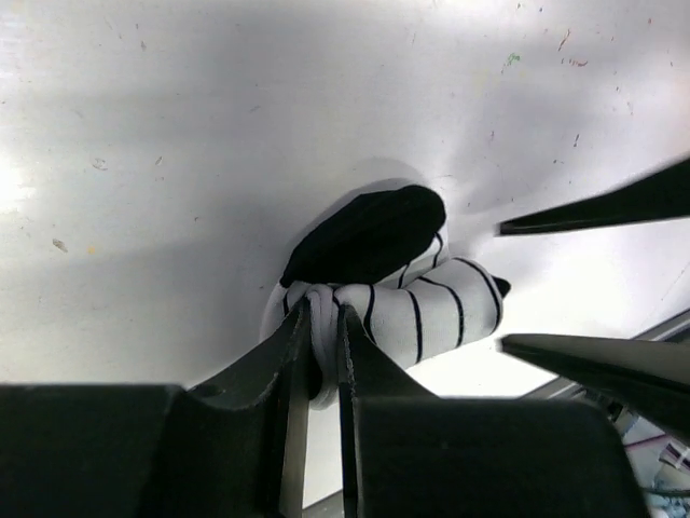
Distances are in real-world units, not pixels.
Measured point to point, the spot at pixel (295, 431) and the spot at pixel (60, 110) are 3.7 inches apart.
Measured point to point, the spot at pixel (252, 390) and the spot at pixel (115, 223) are 2.8 inches apart.
Measured point to point, the spot at pixel (267, 437) and the spot at pixel (23, 357) are 3.6 inches apart.
The depth of the spot at pixel (295, 431) is 4.0 inches.
The distance between the camera and the spot at pixel (60, 110) comes out to 3.9 inches.
